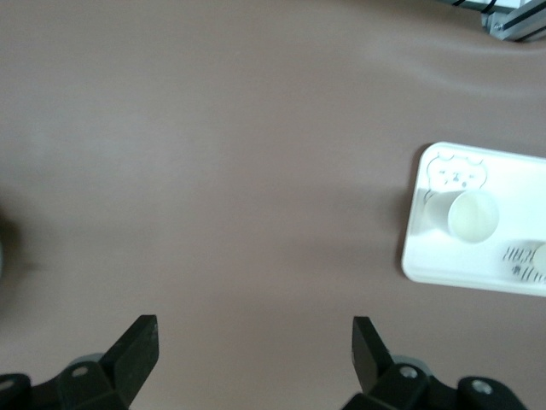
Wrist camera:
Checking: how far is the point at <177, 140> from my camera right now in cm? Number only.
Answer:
48.2
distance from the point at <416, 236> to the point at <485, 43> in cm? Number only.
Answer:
31.5
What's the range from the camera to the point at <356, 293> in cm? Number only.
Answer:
53.0
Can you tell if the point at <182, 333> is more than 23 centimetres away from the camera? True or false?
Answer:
true
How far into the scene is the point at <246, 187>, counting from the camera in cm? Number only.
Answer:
49.7
